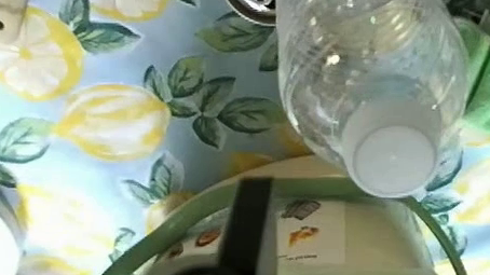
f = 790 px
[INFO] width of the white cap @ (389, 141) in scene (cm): 2.7
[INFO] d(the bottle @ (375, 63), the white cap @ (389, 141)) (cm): 3.1
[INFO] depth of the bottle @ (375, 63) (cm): 23.9
